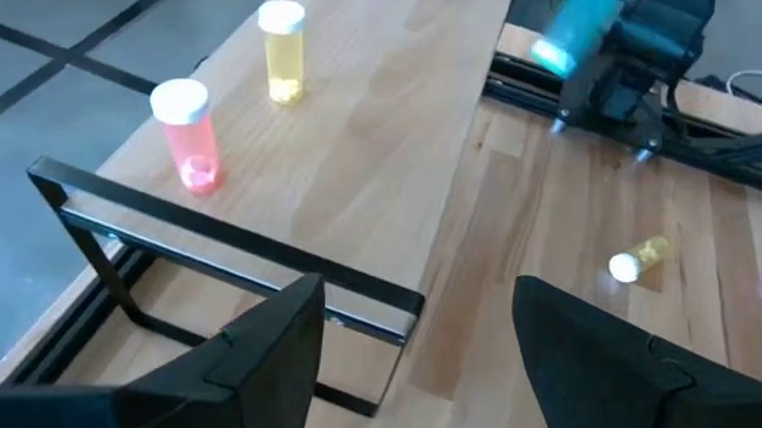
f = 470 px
Sliding the red bottle at (x=188, y=133) over to the yellow bottle at (x=282, y=53) would move it in the image in this vertical direction: up.
Best lateral move for the gripper to line up with the red bottle at (x=188, y=133): left.
The gripper is, relative to the yellow bottle at (x=282, y=53) in this image, on the right.
